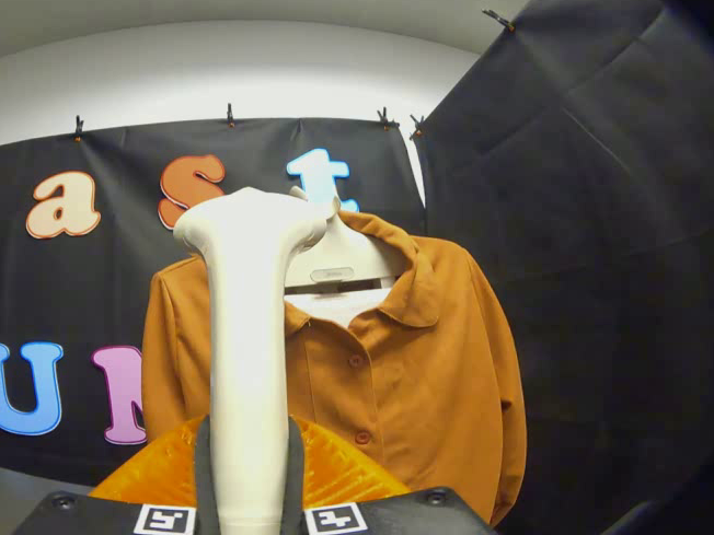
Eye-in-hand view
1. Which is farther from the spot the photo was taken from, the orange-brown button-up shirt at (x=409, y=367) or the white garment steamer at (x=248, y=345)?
the orange-brown button-up shirt
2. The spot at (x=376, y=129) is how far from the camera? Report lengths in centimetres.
124.6 cm
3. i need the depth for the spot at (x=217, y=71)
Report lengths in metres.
1.102 m
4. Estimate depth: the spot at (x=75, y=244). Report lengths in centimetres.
72.8 cm
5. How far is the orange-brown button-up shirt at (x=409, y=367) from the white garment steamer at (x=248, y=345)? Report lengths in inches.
11.2 in
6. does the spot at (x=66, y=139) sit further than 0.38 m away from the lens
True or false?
true
